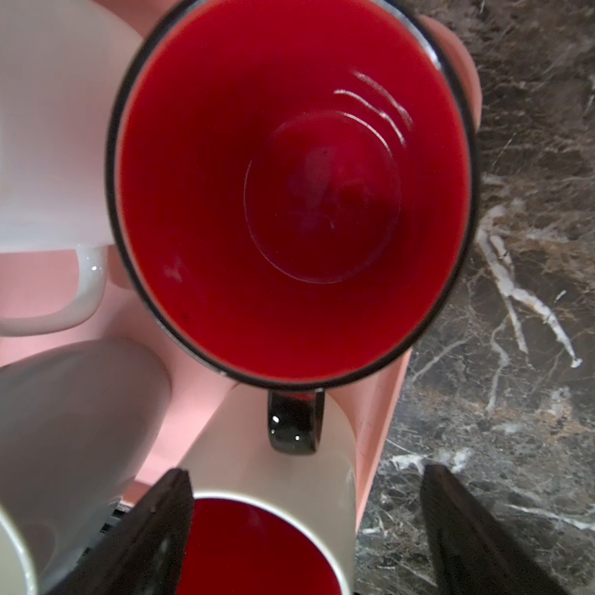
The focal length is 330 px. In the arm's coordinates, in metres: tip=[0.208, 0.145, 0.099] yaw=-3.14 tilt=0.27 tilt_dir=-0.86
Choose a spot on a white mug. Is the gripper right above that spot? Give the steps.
White mug: at (41, 65)
Going straight down, the gripper lands at: (310, 454)
Gap right in the picture ≈ -0.074 m
Gap up in the picture ≈ 0.106 m
Picture right, in the arm's axes = (cos(yaw), sin(yaw)) = (cos(-3.14), sin(-3.14)) = (-1.000, -0.002)
Picture up, in the arm's axes = (-sin(yaw), cos(yaw)) = (0.002, -1.000)
Move = gap right × picture right + gap up × picture up = -0.074 × (-1.000, -0.002) + 0.106 × (0.002, -1.000) = (0.074, -0.106) m
Target = tip + move = (0.208, 0.145) + (0.074, -0.106) = (0.282, 0.039) m
Distance to move = √(0.074² + (-0.106)²) = 0.129 m
Lined up (within 0.02 m)? 0.129 ≥ 0.02, so no
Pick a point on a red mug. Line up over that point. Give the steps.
Red mug: at (292, 174)
Going straight down, the gripper lands at: (310, 454)
Gap right in the picture ≈ -0.019 m
Gap up in the picture ≈ 0.084 m
Picture right, in the arm's axes = (cos(yaw), sin(yaw)) = (cos(-3.14), sin(-3.14)) = (-1.000, -0.002)
Picture up, in the arm's axes = (-sin(yaw), cos(yaw)) = (0.002, -1.000)
Move = gap right × picture right + gap up × picture up = -0.019 × (-1.000, -0.002) + 0.084 × (0.002, -1.000) = (0.019, -0.084) m
Target = tip + move = (0.208, 0.145) + (0.019, -0.084) = (0.227, 0.061) m
Distance to move = √(0.019² + (-0.084)²) = 0.086 m
Lined up before moving (within 0.02 m)? 0.086 ≥ 0.02, so no
